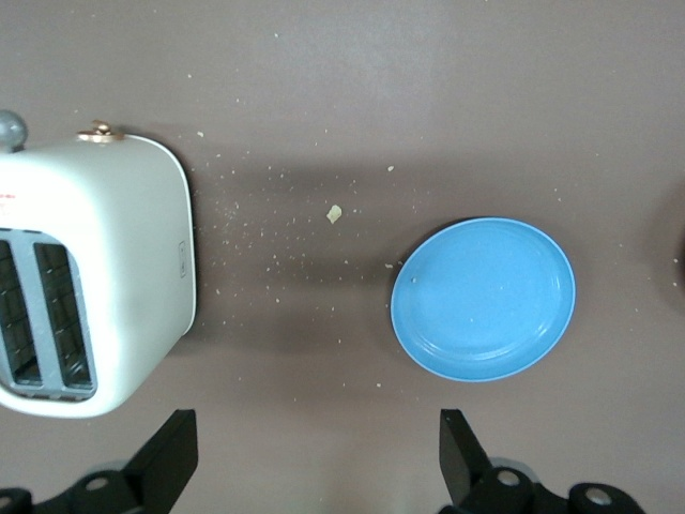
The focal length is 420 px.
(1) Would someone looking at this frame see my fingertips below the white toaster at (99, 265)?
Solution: yes
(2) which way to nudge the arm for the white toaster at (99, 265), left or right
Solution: left
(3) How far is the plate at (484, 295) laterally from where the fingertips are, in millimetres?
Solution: 164 mm to the right
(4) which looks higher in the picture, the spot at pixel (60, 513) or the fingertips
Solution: the fingertips
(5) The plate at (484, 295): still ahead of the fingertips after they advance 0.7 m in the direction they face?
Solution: no
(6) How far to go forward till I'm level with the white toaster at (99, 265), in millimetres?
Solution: 139 mm
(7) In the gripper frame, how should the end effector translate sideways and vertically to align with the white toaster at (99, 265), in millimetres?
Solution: 169 mm to the left, 48 mm up
